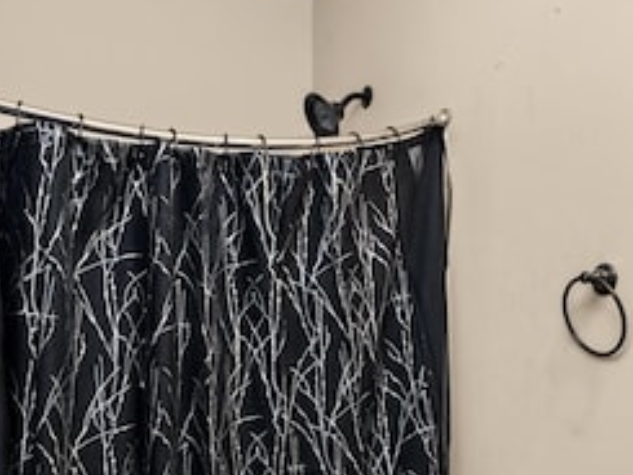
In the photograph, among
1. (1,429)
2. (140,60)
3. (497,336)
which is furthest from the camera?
(140,60)

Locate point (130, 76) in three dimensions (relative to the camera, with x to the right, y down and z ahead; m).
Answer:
(-0.56, -0.48, 2.52)

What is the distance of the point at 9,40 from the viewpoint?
7.76 feet

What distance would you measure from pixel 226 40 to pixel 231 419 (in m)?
1.39

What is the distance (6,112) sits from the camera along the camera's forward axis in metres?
1.62

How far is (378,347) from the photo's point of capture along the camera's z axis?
1915 millimetres

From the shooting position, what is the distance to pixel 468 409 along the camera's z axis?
1904 mm

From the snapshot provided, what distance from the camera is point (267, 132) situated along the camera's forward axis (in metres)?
2.74

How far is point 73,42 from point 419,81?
103cm

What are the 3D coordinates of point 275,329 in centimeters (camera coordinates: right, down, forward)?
(-9, 22, 183)

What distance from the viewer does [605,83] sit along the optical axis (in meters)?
1.58

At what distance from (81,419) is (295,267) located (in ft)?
1.93

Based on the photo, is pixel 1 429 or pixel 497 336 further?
pixel 497 336

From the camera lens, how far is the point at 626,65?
154 cm

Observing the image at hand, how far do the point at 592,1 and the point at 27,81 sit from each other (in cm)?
157

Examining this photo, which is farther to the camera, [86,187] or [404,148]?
[404,148]

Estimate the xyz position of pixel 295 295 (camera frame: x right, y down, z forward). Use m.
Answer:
(-0.04, 0.14, 1.85)

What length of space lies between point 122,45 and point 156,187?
0.94 meters

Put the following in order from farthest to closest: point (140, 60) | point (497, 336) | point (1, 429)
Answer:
point (140, 60) → point (497, 336) → point (1, 429)

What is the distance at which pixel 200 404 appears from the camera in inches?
68.5

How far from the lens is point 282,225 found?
188cm

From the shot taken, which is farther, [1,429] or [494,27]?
[494,27]

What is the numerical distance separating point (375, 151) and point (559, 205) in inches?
20.8
